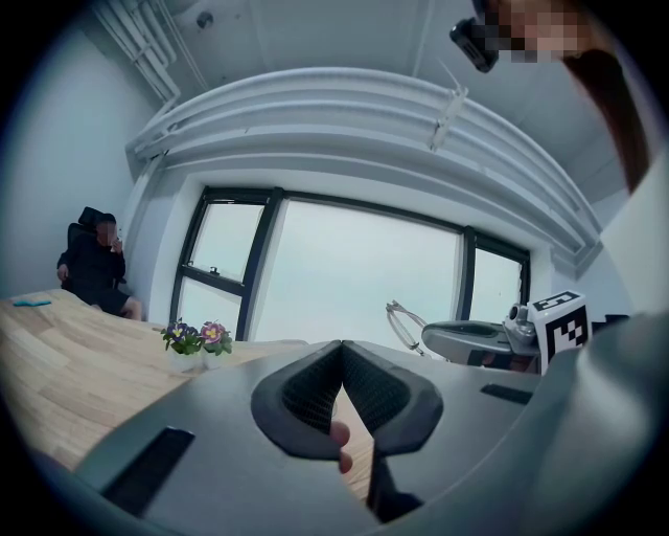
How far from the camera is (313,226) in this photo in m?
1.238

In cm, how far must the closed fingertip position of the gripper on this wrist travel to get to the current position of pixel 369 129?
106.5

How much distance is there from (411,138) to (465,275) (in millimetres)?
1059

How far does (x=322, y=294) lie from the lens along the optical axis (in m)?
1.157

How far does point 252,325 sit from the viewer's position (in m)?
1.117

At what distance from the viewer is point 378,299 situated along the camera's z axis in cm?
112.9

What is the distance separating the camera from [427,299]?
111.0 cm

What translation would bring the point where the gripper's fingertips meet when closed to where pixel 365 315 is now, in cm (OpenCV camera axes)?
(20.5, 30.1, 100.8)

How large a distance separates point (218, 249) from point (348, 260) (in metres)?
1.174

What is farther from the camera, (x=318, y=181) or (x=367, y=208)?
(x=367, y=208)

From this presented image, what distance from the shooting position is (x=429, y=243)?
117.2 centimetres

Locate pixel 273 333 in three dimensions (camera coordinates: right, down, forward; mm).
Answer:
(-490, 516, 1130)

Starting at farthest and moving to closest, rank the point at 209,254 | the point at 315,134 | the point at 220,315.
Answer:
the point at 209,254 > the point at 220,315 > the point at 315,134

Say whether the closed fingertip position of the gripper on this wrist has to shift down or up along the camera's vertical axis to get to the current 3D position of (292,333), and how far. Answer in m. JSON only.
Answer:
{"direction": "down", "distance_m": 0.449}

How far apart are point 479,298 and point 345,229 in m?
1.277

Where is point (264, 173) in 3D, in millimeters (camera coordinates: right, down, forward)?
(-528, -698, 1011)

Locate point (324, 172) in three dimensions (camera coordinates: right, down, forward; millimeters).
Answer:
(-75, -614, 926)

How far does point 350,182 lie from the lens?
38.51 inches

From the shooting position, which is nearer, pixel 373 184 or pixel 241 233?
pixel 373 184

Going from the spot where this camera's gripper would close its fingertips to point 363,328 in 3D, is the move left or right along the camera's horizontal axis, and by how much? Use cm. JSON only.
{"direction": "right", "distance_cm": 19.0}

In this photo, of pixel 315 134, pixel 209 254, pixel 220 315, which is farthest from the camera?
pixel 209 254

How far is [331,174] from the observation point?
92.7cm

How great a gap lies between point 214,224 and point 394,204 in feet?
5.383

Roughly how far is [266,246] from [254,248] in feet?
0.296

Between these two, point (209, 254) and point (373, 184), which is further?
point (209, 254)

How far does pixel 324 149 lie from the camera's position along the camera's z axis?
37.89 inches

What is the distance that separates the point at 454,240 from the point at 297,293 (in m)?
1.381
